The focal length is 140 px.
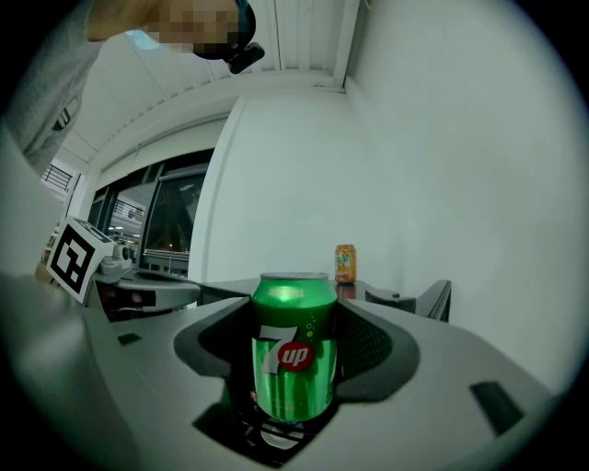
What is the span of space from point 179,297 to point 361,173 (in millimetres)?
893

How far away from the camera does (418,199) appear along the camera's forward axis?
1.502 ft

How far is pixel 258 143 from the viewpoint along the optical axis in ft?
2.665

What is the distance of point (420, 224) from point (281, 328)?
64.4 cm

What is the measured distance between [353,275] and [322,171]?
587 millimetres

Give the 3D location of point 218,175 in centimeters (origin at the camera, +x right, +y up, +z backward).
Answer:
(-45.8, 34.0, -75.0)

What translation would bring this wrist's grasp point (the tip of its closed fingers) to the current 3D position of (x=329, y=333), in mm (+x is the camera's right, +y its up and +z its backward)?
(35, -29, 11)

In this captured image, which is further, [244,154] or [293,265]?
[244,154]

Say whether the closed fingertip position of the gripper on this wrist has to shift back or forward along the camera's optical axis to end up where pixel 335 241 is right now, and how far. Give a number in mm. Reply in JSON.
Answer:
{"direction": "forward", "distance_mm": 532}

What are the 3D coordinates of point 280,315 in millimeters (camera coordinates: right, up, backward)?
(-10, -58, -87)

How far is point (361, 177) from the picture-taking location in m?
0.716

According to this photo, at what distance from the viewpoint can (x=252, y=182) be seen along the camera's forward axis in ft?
2.425

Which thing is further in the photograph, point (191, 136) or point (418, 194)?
point (191, 136)

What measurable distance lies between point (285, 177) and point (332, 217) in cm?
33.7

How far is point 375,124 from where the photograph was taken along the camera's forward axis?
66.5cm

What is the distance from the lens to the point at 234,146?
0.823 meters

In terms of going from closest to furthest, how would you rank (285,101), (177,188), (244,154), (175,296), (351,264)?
1. (175,296)
2. (351,264)
3. (244,154)
4. (285,101)
5. (177,188)

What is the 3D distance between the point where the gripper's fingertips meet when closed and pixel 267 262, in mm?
546

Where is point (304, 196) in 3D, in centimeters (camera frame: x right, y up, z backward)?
(5.1, 18.0, -70.3)

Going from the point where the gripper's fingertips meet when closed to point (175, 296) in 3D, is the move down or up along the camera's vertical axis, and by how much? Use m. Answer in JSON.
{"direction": "down", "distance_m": 0.025}

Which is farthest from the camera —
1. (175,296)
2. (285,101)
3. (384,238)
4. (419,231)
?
(285,101)

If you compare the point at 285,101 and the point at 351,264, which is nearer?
the point at 351,264

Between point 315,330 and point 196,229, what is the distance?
2.623 feet

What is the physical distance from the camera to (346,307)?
0.299ft

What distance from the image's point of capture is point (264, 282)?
10.0cm

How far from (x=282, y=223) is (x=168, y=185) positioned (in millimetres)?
1355

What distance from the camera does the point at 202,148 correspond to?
3.533ft
